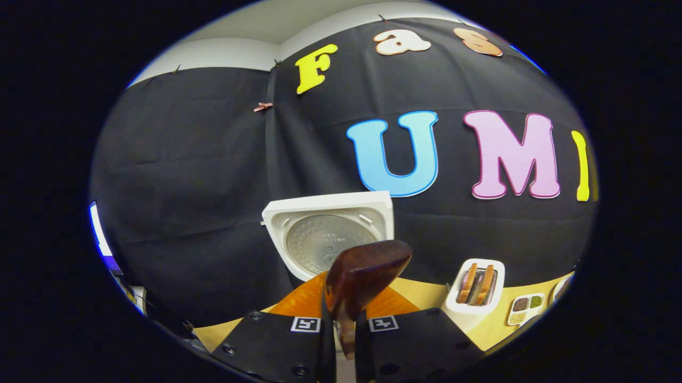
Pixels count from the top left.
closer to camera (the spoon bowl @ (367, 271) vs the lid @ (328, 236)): the spoon bowl
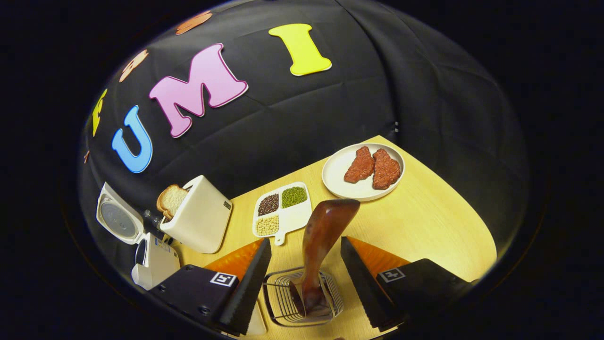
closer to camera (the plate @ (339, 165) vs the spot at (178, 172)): the plate @ (339, 165)
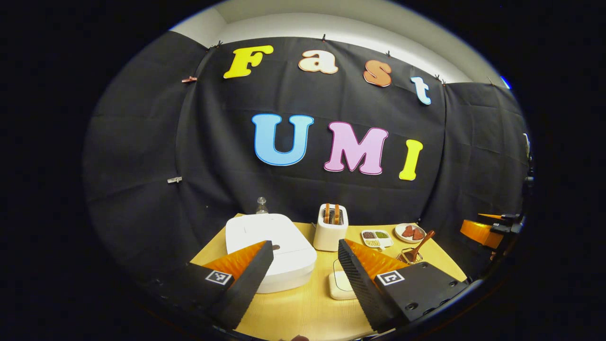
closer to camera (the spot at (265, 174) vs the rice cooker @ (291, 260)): the rice cooker @ (291, 260)
